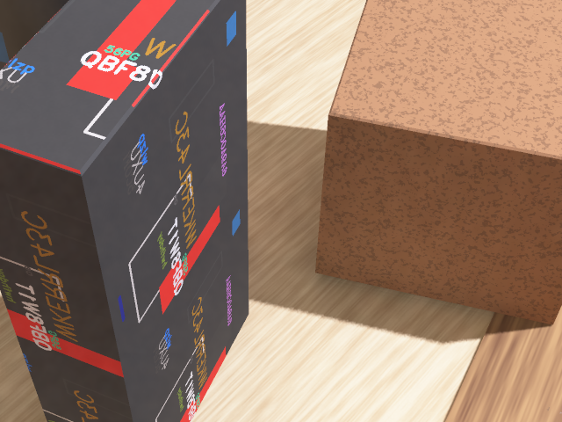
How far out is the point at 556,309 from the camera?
1.205 ft

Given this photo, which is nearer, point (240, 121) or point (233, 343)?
point (240, 121)

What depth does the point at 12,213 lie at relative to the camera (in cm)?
22.0

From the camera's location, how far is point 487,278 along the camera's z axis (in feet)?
1.193

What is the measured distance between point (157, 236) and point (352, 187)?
0.114 m

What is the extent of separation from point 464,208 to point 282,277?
3.64 inches

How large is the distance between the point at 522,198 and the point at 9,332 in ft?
0.695

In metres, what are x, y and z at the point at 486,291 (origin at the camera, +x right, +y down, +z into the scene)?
(0.085, 0.033, 0.370)

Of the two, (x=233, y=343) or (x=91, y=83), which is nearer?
(x=91, y=83)

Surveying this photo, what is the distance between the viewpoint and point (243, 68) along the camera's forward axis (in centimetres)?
27.6

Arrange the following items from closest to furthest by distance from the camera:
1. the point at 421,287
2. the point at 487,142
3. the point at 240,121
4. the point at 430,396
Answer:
1. the point at 240,121
2. the point at 487,142
3. the point at 430,396
4. the point at 421,287

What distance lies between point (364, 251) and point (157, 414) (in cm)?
11.5

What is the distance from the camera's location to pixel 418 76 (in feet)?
1.097

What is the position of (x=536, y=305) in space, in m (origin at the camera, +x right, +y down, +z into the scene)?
(0.105, 0.039, 0.368)

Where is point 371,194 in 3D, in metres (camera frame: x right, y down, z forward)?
(0.035, -0.006, 0.345)

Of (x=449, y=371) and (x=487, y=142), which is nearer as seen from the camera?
(x=487, y=142)

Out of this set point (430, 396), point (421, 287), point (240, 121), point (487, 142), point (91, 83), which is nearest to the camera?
point (91, 83)

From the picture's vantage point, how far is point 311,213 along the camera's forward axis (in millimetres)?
417

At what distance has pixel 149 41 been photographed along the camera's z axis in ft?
0.746

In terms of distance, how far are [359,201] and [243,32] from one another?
0.106m

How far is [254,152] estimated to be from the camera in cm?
44.3

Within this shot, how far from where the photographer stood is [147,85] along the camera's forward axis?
0.216 metres

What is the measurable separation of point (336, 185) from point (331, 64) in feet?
0.521
